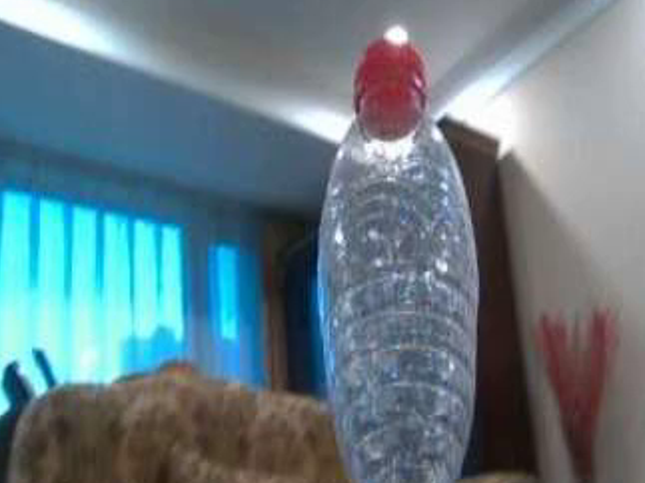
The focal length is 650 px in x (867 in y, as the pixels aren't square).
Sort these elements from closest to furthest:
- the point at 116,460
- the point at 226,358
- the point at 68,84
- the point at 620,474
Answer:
the point at 116,460
the point at 620,474
the point at 68,84
the point at 226,358

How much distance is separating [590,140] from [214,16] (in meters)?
1.843

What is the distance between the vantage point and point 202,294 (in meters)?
4.065

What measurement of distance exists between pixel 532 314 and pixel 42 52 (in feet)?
7.850

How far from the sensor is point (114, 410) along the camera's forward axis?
1.663 meters

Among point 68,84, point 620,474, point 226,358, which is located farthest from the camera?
point 226,358

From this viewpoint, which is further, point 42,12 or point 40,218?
point 40,218

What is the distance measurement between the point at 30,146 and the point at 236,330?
1.384 metres

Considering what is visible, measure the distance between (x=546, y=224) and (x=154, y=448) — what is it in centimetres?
216.1

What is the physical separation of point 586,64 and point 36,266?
288.8 cm

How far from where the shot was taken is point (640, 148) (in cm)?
274.8

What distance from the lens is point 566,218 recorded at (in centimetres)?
301.9

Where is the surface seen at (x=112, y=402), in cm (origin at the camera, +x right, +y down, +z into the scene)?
(-53.2, 31.1, 166.3)

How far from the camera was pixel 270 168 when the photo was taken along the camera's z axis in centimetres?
396.5

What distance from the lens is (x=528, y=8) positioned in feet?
10.966

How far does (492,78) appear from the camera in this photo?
3551mm

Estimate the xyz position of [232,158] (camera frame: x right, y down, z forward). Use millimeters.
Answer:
(-510, -350, 3839)

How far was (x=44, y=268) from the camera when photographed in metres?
3.541

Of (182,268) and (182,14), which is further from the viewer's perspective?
(182,268)

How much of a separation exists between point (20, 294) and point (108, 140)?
2.447 feet

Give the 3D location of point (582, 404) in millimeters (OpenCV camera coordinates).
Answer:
(1114, 521, 2637)

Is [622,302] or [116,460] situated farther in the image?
[622,302]

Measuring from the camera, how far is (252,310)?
13.873ft
